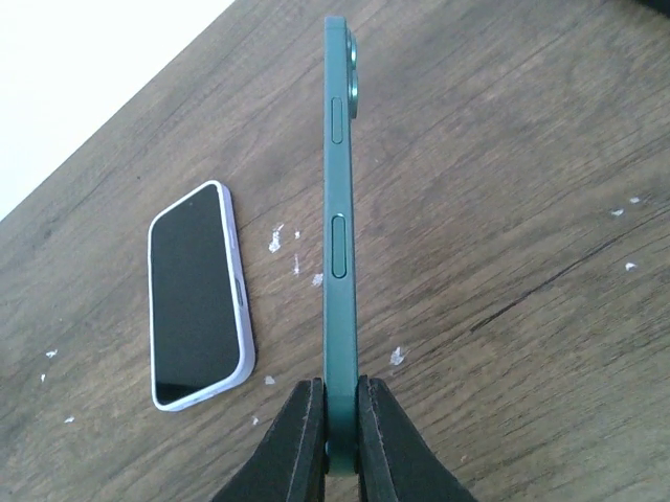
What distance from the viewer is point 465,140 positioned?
0.744ft

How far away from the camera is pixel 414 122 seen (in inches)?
9.75

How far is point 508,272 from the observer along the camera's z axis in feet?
0.628

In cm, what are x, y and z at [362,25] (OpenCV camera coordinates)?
(1.7, -17.0, 30.2)

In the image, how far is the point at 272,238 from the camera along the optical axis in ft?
0.884

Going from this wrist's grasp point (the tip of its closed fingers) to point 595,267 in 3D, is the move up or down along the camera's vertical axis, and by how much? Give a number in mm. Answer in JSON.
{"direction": "up", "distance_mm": 29}

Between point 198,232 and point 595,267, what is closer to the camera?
point 595,267

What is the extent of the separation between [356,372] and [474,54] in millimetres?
227

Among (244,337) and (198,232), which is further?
(198,232)

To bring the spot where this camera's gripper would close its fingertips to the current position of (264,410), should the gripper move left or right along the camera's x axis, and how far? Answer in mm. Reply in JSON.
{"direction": "left", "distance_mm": 42}

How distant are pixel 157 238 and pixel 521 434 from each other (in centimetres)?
26.9

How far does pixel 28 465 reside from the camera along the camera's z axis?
306 mm

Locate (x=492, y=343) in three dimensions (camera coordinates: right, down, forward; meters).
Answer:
(0.069, 0.040, 0.184)

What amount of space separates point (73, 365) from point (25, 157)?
0.268 meters

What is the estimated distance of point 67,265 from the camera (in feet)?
1.254

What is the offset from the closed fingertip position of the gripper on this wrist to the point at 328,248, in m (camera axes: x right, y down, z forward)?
(-0.003, -0.036, 0.004)

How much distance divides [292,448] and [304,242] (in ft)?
0.650

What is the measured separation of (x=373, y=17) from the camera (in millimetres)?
300

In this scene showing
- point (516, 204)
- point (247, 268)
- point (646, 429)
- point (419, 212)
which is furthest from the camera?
point (247, 268)

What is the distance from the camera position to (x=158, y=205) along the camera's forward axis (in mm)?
345

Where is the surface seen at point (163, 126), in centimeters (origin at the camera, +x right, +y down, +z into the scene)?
(-16.7, -12.2, 38.8)

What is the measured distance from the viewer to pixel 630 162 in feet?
0.599

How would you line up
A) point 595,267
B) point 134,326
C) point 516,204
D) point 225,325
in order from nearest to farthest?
point 595,267 < point 516,204 < point 225,325 < point 134,326

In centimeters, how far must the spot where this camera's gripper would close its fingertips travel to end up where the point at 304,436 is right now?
3.0

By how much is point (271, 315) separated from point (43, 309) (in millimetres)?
266

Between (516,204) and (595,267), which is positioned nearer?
(595,267)
